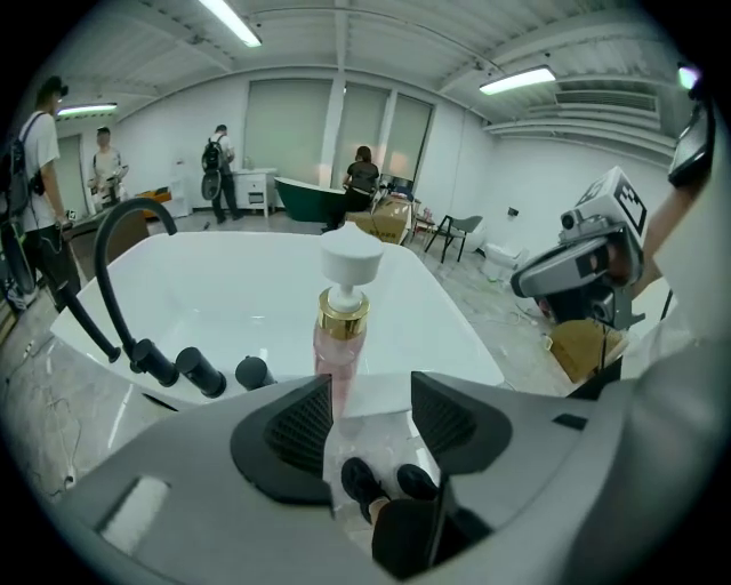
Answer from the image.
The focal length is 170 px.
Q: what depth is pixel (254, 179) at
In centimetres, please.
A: 225.9 cm
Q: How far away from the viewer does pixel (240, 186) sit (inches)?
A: 89.7 in
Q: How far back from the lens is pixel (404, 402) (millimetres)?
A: 275 mm
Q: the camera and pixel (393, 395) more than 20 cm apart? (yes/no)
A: Yes
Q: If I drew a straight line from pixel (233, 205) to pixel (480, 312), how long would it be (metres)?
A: 3.812 m
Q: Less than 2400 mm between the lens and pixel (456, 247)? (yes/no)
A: No
